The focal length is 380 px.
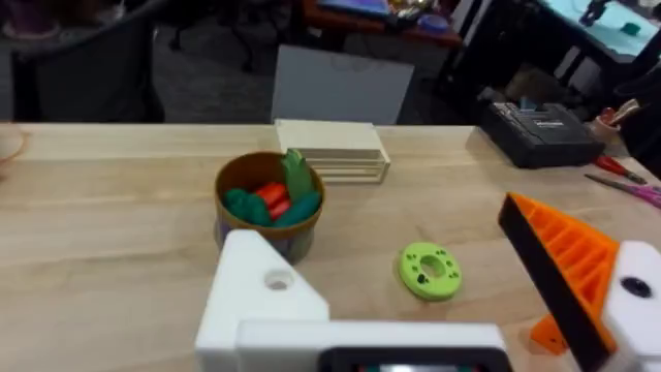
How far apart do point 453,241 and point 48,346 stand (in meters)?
0.545

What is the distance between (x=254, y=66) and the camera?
8.670 feet

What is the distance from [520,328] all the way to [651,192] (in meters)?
0.571

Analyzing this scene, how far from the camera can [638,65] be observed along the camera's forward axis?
1.475 meters

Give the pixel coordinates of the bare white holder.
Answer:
[262,295]

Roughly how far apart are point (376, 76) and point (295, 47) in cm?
38.1

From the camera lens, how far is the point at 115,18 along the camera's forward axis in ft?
8.934

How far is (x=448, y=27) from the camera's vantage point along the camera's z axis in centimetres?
161.5

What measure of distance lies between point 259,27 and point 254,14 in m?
0.162

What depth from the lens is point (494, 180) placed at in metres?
0.751

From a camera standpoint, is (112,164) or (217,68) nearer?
(112,164)

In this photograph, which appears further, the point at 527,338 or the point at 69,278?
the point at 527,338

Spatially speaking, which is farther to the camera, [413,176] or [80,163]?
[413,176]

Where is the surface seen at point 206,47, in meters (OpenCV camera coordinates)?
(-0.870, -1.021, 2.691)

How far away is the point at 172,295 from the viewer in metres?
0.449

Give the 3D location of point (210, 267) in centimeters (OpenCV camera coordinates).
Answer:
(-15.2, 10.0, 48.6)

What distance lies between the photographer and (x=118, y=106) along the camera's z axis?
1.101 metres

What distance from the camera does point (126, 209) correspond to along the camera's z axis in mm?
523
